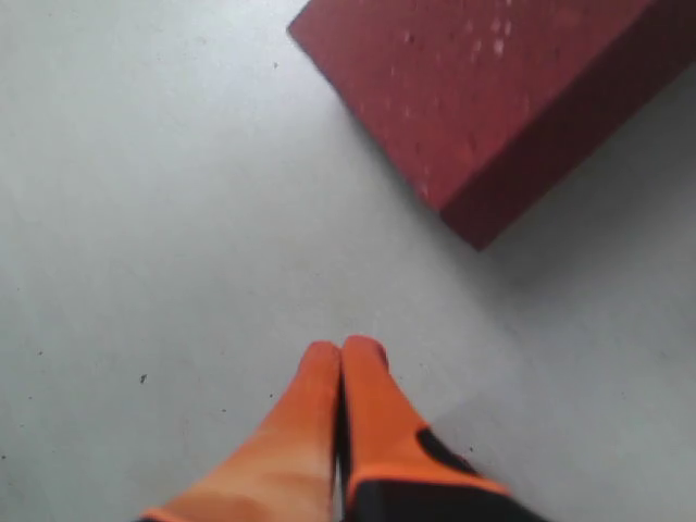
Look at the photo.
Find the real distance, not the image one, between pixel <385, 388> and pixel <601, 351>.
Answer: About 0.165 m.
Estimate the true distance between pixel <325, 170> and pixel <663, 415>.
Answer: ~0.180 m
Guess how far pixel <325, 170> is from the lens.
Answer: Close to 0.267 m.
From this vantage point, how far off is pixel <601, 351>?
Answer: It's 0.225 m away.
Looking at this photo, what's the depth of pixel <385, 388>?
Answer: It's about 0.094 m away.
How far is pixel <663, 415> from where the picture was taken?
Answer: Roughly 0.216 m.
